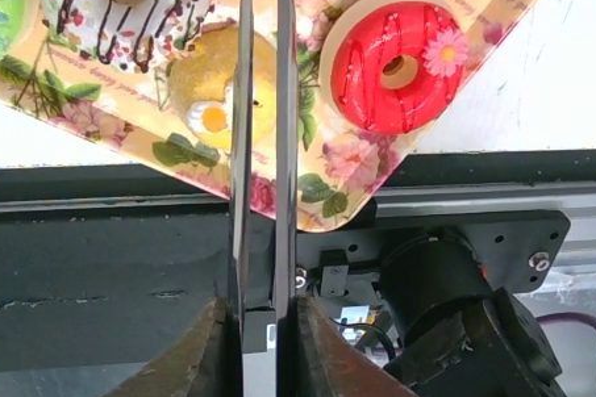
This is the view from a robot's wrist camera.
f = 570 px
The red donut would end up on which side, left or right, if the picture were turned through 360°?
right
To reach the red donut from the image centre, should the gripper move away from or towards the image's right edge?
towards
